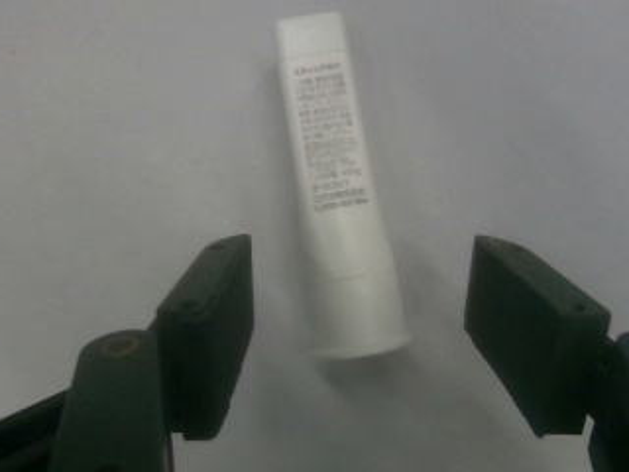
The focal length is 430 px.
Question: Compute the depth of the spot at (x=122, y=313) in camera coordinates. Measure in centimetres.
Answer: about 12.8 centimetres

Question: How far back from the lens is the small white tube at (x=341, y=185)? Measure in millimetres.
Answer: about 106 millimetres

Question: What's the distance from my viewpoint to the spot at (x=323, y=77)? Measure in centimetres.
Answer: about 11.0 centimetres

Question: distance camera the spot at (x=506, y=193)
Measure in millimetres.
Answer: about 128 millimetres

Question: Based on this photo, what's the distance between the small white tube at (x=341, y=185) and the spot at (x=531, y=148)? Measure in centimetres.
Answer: about 6.6 centimetres

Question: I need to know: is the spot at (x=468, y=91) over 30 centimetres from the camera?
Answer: no

